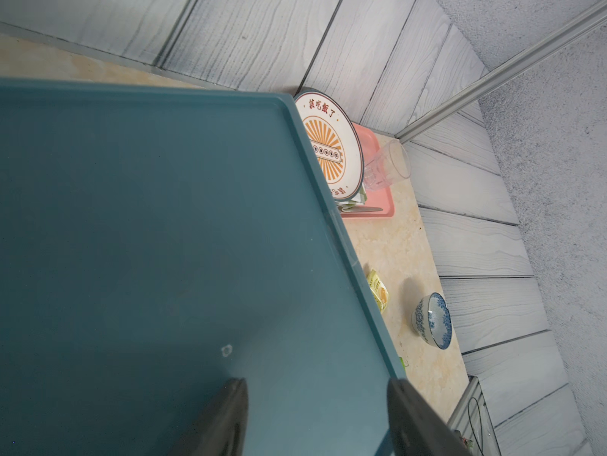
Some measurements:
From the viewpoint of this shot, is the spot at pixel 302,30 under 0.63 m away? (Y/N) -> Y
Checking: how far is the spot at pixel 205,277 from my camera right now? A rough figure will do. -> Approximately 0.11 m.
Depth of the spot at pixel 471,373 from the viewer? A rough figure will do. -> 0.73 m, roughly.
